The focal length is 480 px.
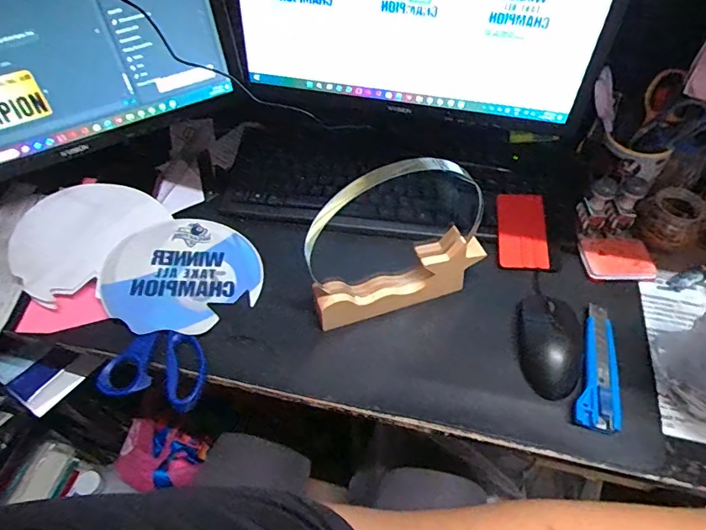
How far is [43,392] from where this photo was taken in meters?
0.661

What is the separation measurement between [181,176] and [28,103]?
0.193 m

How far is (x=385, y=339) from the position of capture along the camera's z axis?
53.4 cm

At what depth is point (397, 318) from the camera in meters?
0.544

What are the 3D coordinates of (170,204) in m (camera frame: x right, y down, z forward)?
(-0.247, -0.082, 0.647)

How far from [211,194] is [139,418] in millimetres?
470

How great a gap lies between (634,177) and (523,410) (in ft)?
1.049

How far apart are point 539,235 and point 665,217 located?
0.149 m

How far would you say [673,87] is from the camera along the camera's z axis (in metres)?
0.567

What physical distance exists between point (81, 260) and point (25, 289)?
0.068 metres

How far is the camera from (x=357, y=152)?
632mm

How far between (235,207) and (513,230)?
1.193 feet

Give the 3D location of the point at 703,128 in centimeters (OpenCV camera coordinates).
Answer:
(39.3, -15.3, 53.5)

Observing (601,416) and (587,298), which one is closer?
(601,416)

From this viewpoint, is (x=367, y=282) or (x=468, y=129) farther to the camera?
(x=468, y=129)

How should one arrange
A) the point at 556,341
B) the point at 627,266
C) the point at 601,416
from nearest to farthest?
the point at 601,416 < the point at 556,341 < the point at 627,266

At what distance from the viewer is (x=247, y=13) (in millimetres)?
594

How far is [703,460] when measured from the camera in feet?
1.462

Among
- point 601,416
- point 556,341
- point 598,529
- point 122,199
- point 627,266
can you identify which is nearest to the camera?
point 598,529

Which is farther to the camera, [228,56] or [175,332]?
[228,56]

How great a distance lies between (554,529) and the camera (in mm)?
283

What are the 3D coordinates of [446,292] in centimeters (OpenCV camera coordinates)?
(10.7, 3.1, 54.8)

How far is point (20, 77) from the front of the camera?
0.554m
